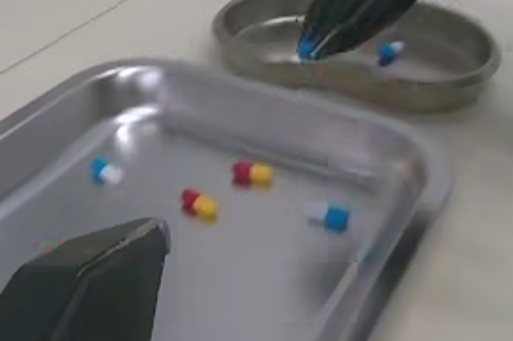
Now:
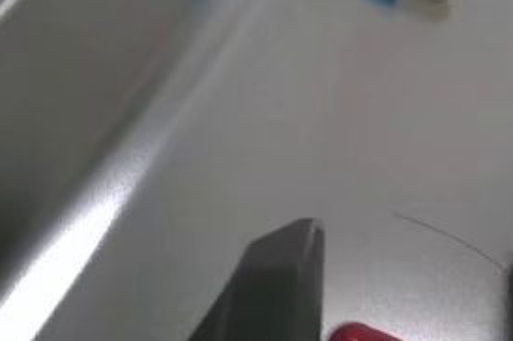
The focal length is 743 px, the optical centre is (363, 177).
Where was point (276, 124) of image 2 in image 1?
[32, 223]
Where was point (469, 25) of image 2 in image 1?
[122, 193]
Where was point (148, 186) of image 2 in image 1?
out of view
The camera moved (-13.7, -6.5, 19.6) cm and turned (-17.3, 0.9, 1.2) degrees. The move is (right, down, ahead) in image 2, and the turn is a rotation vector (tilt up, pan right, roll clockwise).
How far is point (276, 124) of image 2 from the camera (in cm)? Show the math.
In image 1: (32, 223)
Lens distortion: small
Without the rotation = (32, 223) rotated by (17.3, -0.9, -1.2) degrees = (8, 2)
Parallax in x = 8 - 276 = -268 px
Pixels from centre = 8 - 363 = -355 px
Depth = (focal length * move right - pixels from centre * move ahead) / parallax = (743 * (-13.7) - (-355) * 19.6) / (-268) = (-10179.1 - (-6958)) / (-268) = -3221.1 / (-268) = 12.0 cm
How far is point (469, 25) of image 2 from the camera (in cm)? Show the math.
In image 1: (122, 193)
Lens distortion: small
Without the rotation = (122, 193) rotated by (17.3, -0.9, -1.2) degrees = (97, -32)
Parallax in x = 97 - 469 = -372 px
Pixels from centre = 97 - 363 = -266 px
Depth = (focal length * move right - pixels from centre * move ahead) / parallax = (743 * (-13.7) - (-266) * 19.6) / (-372) = (-10179.1 - (-5213.6)) / (-372) = -4965.5 / (-372) = 13.3 cm
